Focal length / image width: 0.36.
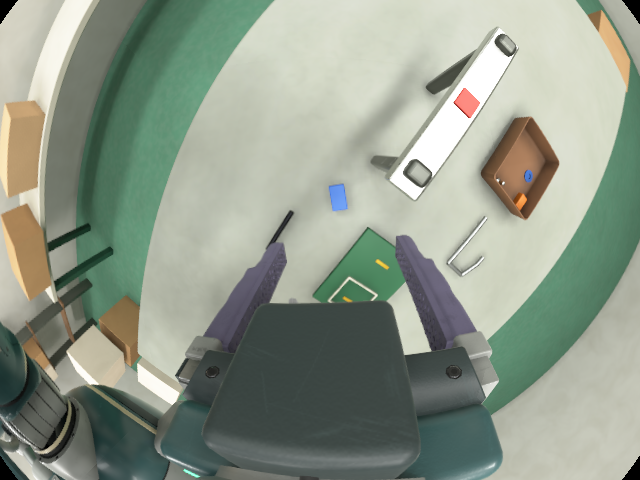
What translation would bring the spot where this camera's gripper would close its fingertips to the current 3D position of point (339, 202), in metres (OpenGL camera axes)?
(0.019, 0.070, -0.221)

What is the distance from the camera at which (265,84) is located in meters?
0.33

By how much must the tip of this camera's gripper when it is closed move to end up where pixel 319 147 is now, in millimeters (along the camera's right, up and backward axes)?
(-15, 161, -198)

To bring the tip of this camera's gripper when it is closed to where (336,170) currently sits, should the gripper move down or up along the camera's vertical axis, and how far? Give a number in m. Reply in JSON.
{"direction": "up", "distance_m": 0.123}

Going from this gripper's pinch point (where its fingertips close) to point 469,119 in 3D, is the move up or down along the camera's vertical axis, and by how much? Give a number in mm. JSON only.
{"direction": "up", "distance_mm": 108}

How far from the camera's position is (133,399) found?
0.646 feet

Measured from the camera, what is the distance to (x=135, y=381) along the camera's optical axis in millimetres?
2186

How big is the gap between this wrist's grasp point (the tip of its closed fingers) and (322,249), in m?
0.27

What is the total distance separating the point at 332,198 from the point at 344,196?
0.067ft

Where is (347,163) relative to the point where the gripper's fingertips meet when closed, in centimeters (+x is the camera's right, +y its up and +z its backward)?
(3.1, 13.4, -20.4)

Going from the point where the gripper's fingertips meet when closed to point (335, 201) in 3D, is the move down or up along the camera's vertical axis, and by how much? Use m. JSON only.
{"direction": "up", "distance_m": 0.072}

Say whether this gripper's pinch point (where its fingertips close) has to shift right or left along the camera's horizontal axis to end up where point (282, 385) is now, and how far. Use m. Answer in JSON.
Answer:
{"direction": "left", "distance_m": 0.020}

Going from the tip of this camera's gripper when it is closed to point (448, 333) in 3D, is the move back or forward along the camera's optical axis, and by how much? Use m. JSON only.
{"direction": "back", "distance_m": 0.096}

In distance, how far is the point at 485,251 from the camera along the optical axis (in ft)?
1.32

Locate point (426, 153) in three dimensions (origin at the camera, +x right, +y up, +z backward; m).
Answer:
(0.086, 0.069, -0.165)

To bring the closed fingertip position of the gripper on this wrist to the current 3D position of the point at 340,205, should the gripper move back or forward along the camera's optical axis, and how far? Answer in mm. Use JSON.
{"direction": "forward", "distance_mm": 223}

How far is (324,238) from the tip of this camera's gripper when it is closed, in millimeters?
256

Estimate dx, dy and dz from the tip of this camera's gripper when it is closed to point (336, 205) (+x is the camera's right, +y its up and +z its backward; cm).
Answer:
(1.4, 6.5, -22.4)

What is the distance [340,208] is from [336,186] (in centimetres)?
3.9
